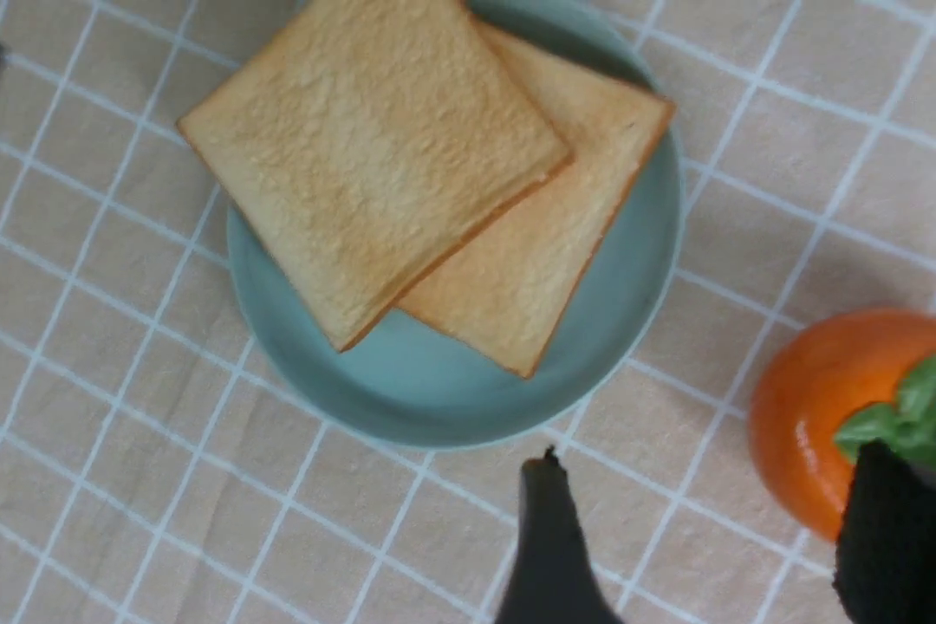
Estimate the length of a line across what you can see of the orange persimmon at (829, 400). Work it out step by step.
Real size ≈ 7.2 cm
Endpoints: (776, 499), (879, 308)
Size in the image = √((879 − 776)² + (499 − 308)²) = 217 px
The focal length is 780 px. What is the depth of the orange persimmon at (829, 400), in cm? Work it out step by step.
Depth = focal length × real size ÷ size in the image = 780 × 7.2 ÷ 217 = 25.9 cm
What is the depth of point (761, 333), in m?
0.307
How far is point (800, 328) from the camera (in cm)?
30.4
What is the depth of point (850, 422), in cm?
24.7
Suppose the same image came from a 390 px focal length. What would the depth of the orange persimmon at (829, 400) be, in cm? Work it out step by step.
Depth = focal length × real size ÷ size in the image = 390 × 7.2 ÷ 217 = 12.9 cm
